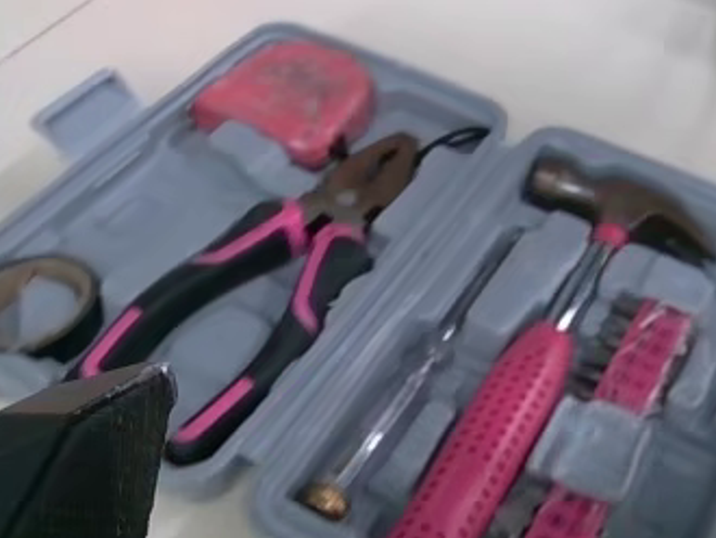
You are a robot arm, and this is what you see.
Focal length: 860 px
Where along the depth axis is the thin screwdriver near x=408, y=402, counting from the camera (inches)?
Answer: 10.0 in.
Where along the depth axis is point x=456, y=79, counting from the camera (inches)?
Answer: 15.1 in.
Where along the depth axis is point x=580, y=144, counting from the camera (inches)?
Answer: 12.9 in.
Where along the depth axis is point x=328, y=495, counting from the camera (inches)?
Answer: 9.1 in.
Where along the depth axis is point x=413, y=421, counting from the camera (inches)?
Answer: 9.9 in.
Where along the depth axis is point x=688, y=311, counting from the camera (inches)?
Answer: 10.8 in.
